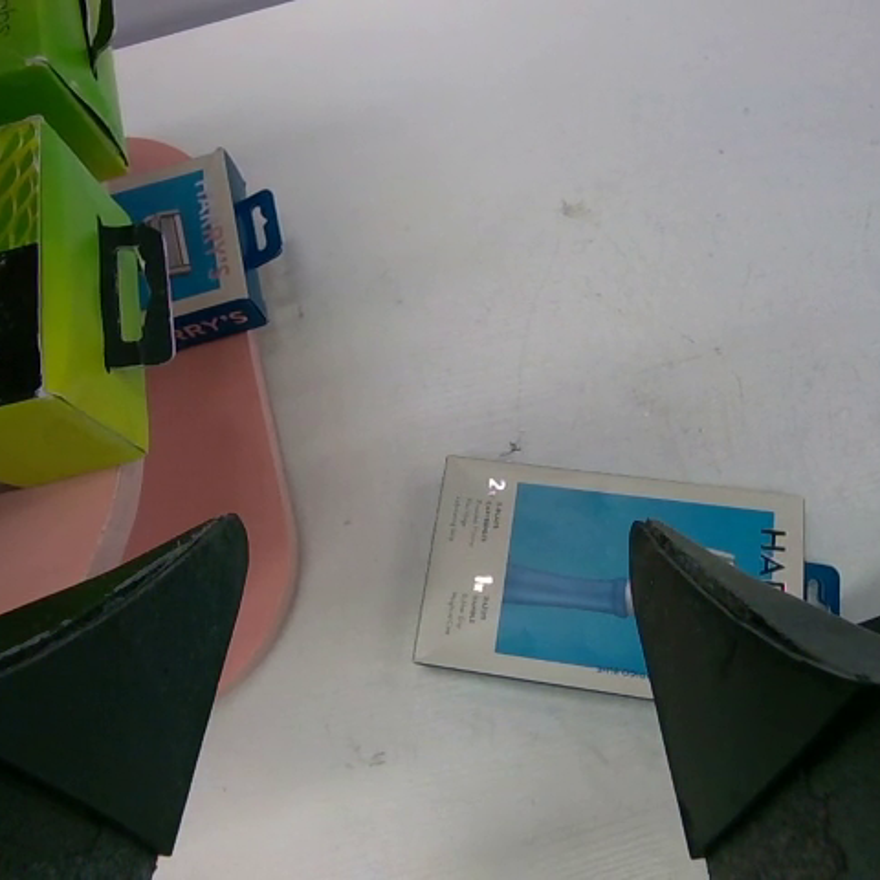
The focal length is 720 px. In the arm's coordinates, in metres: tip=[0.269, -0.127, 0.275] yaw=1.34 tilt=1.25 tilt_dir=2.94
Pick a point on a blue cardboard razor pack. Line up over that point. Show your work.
Blue cardboard razor pack: pixel (220, 230)
Spot straight below the gripper: (500, 643)
Gap right in the picture ≈ -0.163 m
Gap up in the picture ≈ 0.233 m
Picture right, in the arm's axes = (cos(yaw), sin(yaw)) = (cos(1.34), sin(1.34)) = (0.229, 0.973)
Picture up, in the arm's axes = (-sin(yaw), cos(yaw)) = (-0.973, 0.229)
Move = gap right * picture right + gap up * picture up = -0.163 * (0.229, 0.973) + 0.233 * (-0.973, 0.229) = (-0.264, -0.105) m
New position = tip + move = (0.269, -0.127) + (-0.264, -0.105) = (0.005, -0.232) m
Length of the move = sqrt((-0.264)^2 + (-0.105)^2) = 0.284 m
Already lined up (within 0.02 m)? 0.284 >= 0.02, so no
